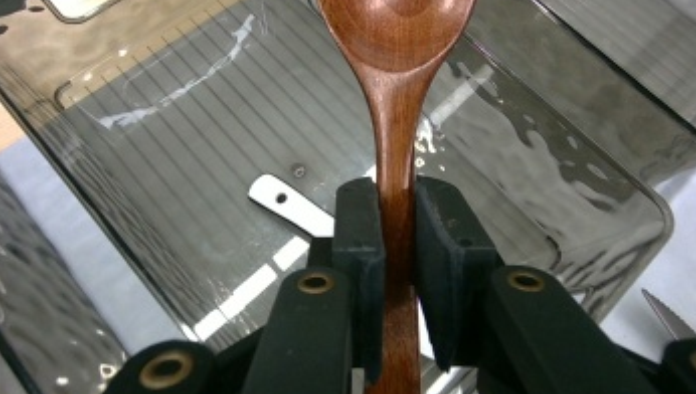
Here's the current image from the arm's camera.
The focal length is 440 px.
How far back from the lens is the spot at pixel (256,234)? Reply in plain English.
The spot at pixel (256,234) sits 0.223 metres from the camera.
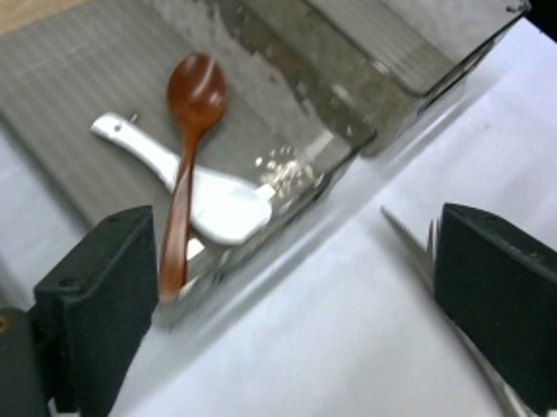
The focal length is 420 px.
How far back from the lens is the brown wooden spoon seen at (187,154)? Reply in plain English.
The brown wooden spoon seen at (187,154) sits 0.267 metres from the camera.
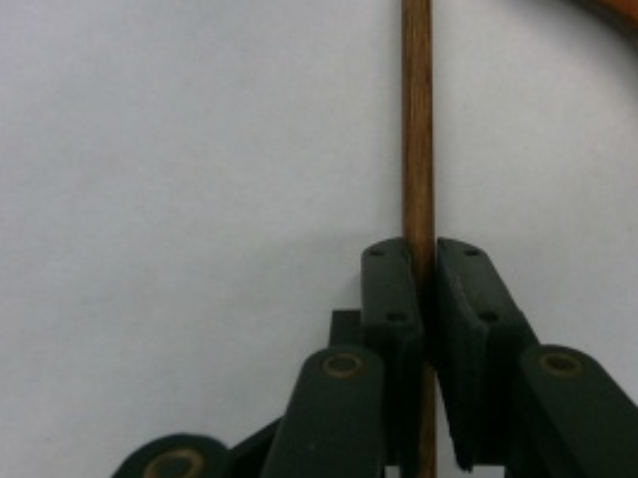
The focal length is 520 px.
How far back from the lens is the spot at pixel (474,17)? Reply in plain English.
The spot at pixel (474,17) sits 0.110 metres from the camera.
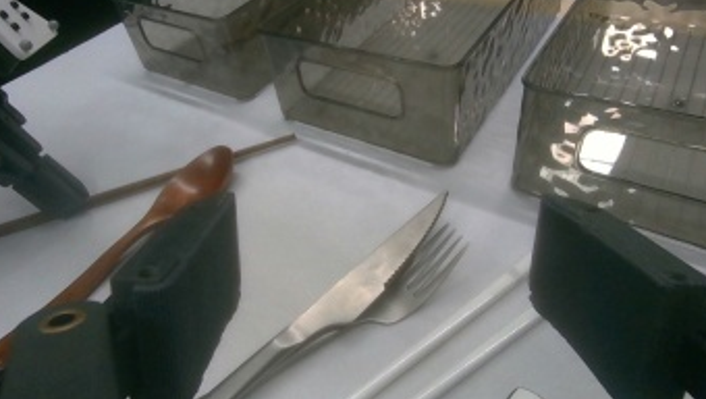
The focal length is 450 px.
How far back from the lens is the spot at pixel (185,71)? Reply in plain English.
The spot at pixel (185,71) sits 0.410 metres from the camera.
